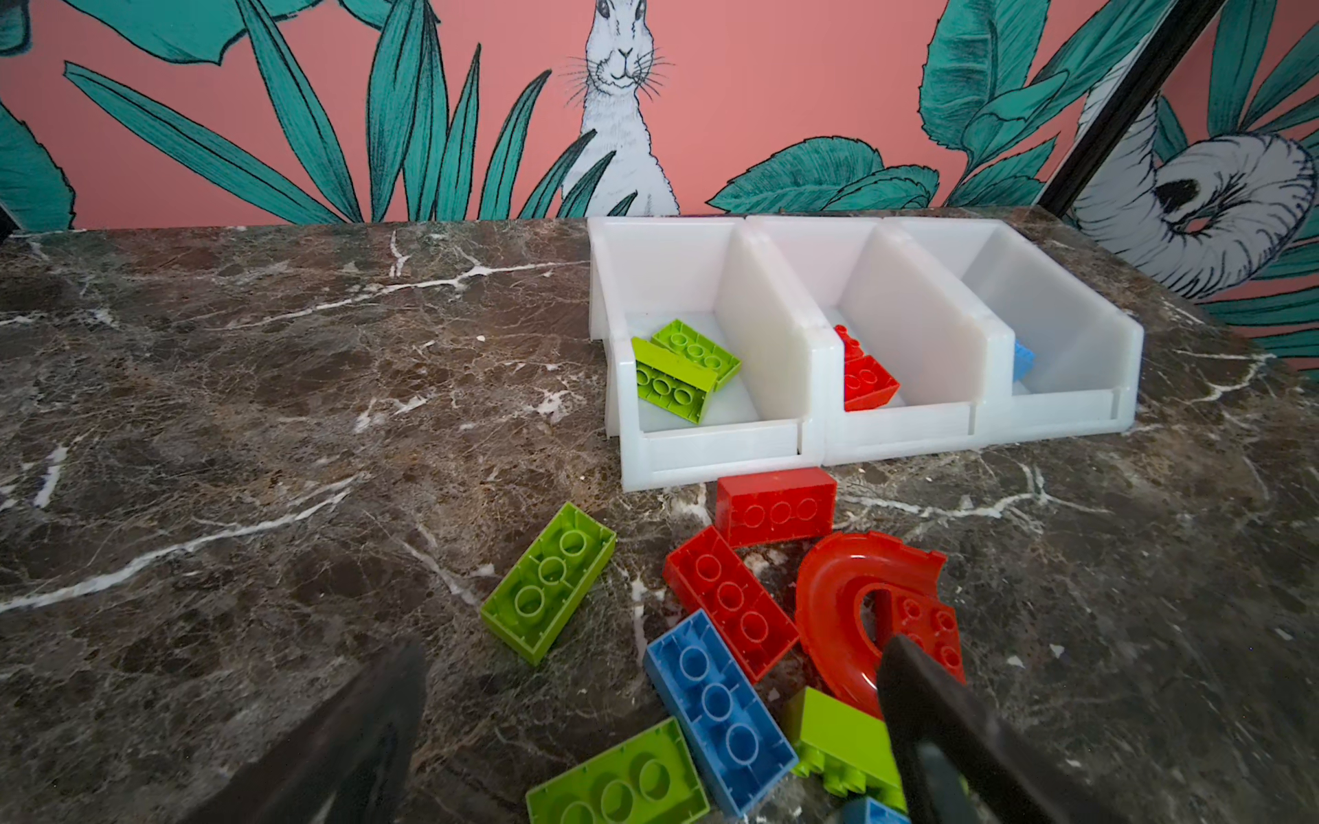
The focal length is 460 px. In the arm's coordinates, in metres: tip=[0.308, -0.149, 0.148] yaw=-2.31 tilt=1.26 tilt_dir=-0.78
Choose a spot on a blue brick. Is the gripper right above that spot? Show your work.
Blue brick: pixel (716, 702)
Where the gripper would land: (604, 778)
Error right in the picture: about 0.046 m
Error up in the picture: about 0.024 m
Picture right, in the arm's axes = (cos(yaw), sin(yaw)) = (cos(-2.31), sin(-2.31)) = (-0.674, -0.739)
Picture up, in the arm's axes = (-sin(yaw), cos(yaw)) = (0.739, -0.674)
Move = error right * picture right + error up * picture up = 0.046 * (-0.674, -0.739) + 0.024 * (0.739, -0.674) = (-0.013, -0.050) m
New position = tip + move = (0.308, -0.149) + (-0.013, -0.050) = (0.295, -0.199) m
Distance to move = sqrt((-0.013)^2 + (-0.050)^2) = 0.052 m
Lined up (within 0.02 m)? 0.052 >= 0.02, so no
